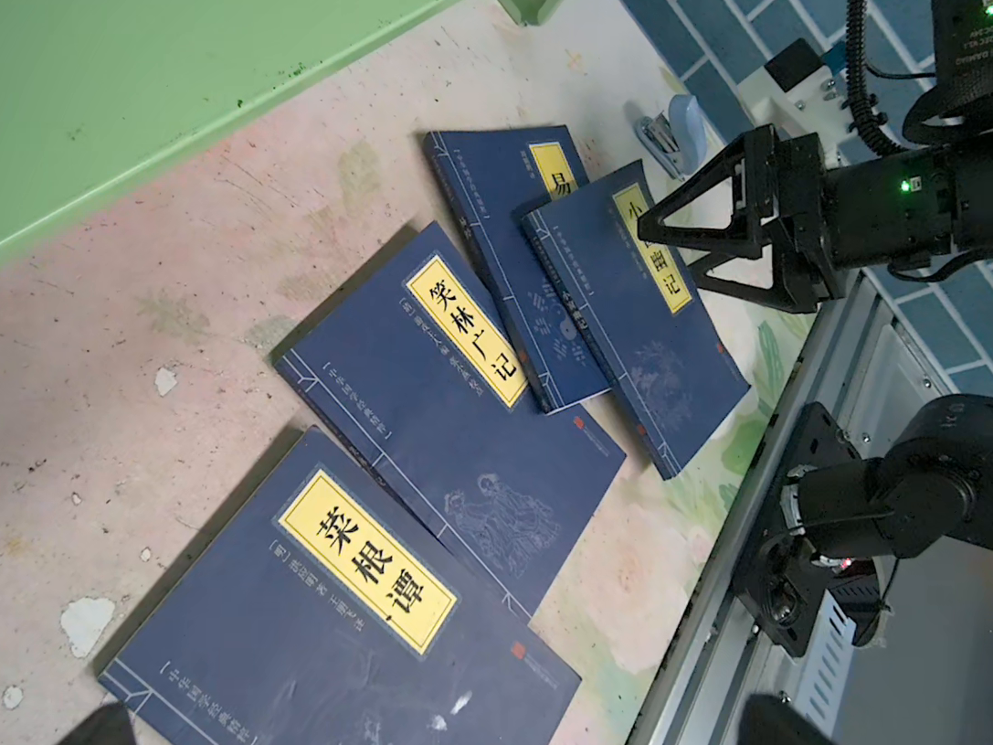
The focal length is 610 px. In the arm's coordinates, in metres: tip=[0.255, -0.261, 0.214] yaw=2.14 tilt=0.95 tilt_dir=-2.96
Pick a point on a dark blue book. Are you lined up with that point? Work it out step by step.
Dark blue book: pixel (326, 664)
Where the gripper would land if lowered vertically: (204, 676)
Error right in the picture ≈ 0.051 m
Error up in the picture ≈ 0.003 m
Picture right, in the arm's axes = (cos(yaw), sin(yaw)) = (cos(2.14), sin(2.14)) = (-0.539, 0.842)
Picture up, in the arm's axes = (-sin(yaw), cos(yaw)) = (-0.842, -0.539)
Move = error right · picture right + error up · picture up = 0.051 · (-0.539, 0.842) + 0.003 · (-0.842, -0.539) = (-0.030, 0.041) m
New position = tip + move = (0.255, -0.261) + (-0.030, 0.041) = (0.225, -0.220) m
Distance to move = √((-0.030)² + 0.041²) = 0.051 m
Lined up (within 0.02 m)? 0.051 ≥ 0.02, so no
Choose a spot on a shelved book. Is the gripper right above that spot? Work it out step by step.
Shelved book: pixel (406, 367)
Where the gripper would land if lowered vertically: (204, 676)
Error right in the picture ≈ 0.086 m
Error up in the picture ≈ 0.142 m
Picture right, in the arm's axes = (cos(yaw), sin(yaw)) = (cos(2.14), sin(2.14)) = (-0.539, 0.842)
Picture up, in the arm's axes = (-sin(yaw), cos(yaw)) = (-0.842, -0.539)
Move = error right · picture right + error up · picture up = 0.086 · (-0.539, 0.842) + 0.142 · (-0.842, -0.539) = (-0.166, -0.004) m
New position = tip + move = (0.255, -0.261) + (-0.166, -0.004) = (0.089, -0.265) m
Distance to move = √((-0.166)² + (-0.004)²) = 0.166 m
Lined up (within 0.02 m)? 0.166 ≥ 0.02, so no
